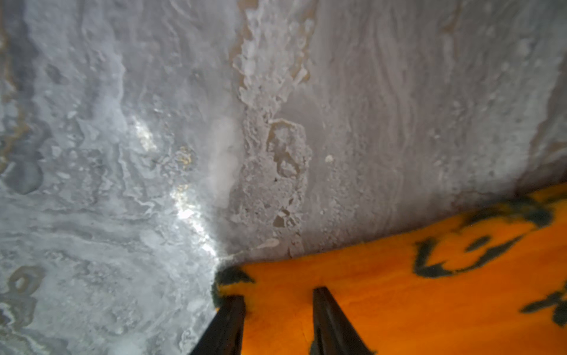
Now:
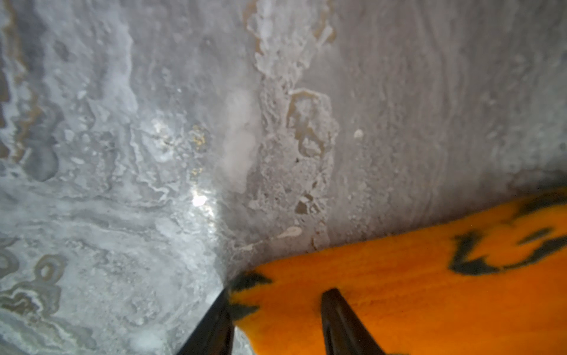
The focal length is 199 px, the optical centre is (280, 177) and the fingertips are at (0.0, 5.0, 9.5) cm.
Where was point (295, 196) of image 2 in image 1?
[273, 211]
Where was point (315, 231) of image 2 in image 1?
[291, 242]
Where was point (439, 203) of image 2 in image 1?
[397, 218]
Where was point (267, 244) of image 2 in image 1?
[247, 254]
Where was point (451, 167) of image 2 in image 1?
[406, 188]
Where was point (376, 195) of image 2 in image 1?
[344, 211]
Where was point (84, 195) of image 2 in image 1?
[67, 208]
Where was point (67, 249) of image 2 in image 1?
[46, 260]
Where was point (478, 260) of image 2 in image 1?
[436, 265]
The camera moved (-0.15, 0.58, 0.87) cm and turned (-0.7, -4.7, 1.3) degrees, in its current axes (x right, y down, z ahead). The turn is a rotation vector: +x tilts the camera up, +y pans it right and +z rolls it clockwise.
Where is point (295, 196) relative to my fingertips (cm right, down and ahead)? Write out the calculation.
In image 1: (273, 211)
Lens distortion: small
Without the rotation = (273, 211) rotated by (0.7, 4.7, -1.3) degrees = (290, 208)
Parallax in y = 208 - 196 = 12 px
Pixels from centre = 208 - 177 = 31 px
Depth = (focal length * move down - pixels from centre * move ahead) / parallax = (199 * 0.58 - 31 * 0.87) / 12 = (115.42 - 26.97) / 12 = 88.45 / 12 = 7.4 cm
Right of the camera = (x - centre x) * depth / focal length = (295 - 280) * 7.4 / 199 = 0.6 cm
Down from the camera = (y - centre y) * depth / focal length = (196 - 177) * 7.4 / 199 = 0.7 cm
Offset = (right, down, depth) - fingertips = (0.6, 0.7, 7.4) - (0.0, 5.0, 9.5) = (0.6, -4.3, -2.1) cm
Between the fingers? no
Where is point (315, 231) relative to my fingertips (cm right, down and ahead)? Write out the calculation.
In image 1: (291, 242)
Lens distortion: small
Without the rotation = (291, 242) rotated by (0.7, 4.7, -1.3) degrees = (309, 239)
Parallax in y = 239 - 231 = 8 px, too small to triangulate
Depth ~ 8.5 cm
Right of the camera = (x - centre x) * depth / focal length = (315 - 280) * 8.5 / 199 = 1.5 cm
Down from the camera = (y - centre y) * depth / focal length = (231 - 177) * 8.5 / 199 = 2.3 cm
Offset = (right, down, depth) - fingertips = (1.5, 2.3, 8.5) - (0.0, 5.0, 9.5) = (1.5, -2.7, -1.0) cm
Between the fingers? no
